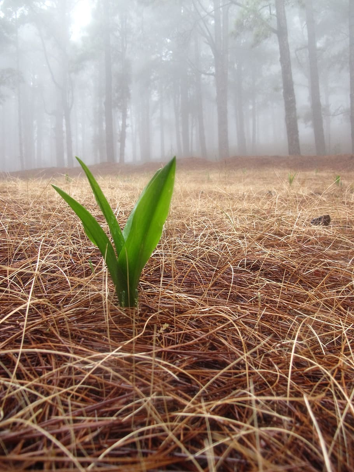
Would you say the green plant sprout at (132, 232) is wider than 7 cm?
yes
